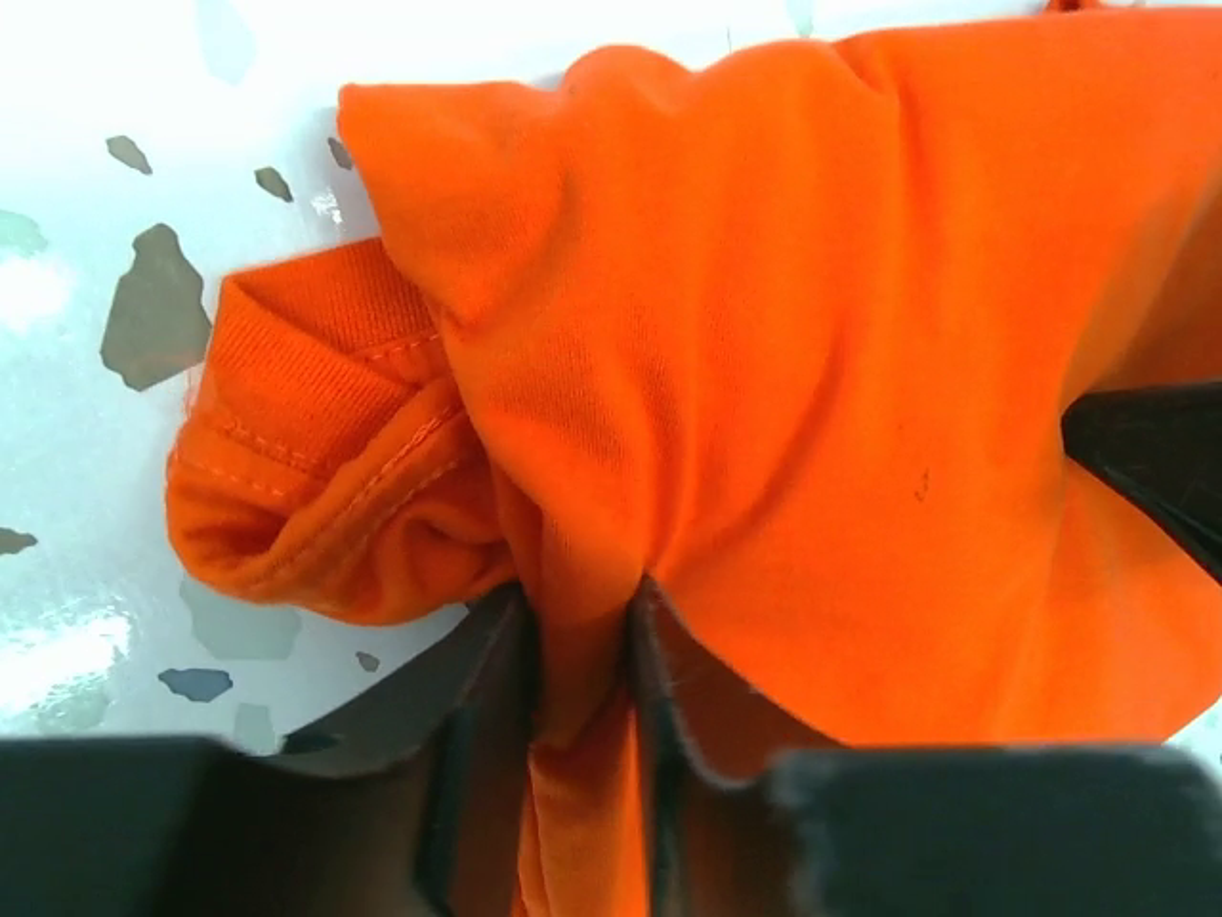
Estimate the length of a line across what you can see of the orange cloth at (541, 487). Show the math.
Physical span ≈ 17.7 cm
Opposite edges: (168, 516), (1059, 448)
Span in pixels = √((1059 − 168)² + (516 − 448)²) = 894 px
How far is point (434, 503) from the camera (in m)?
0.126
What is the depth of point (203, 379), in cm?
11.7
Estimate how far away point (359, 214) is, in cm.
12.4
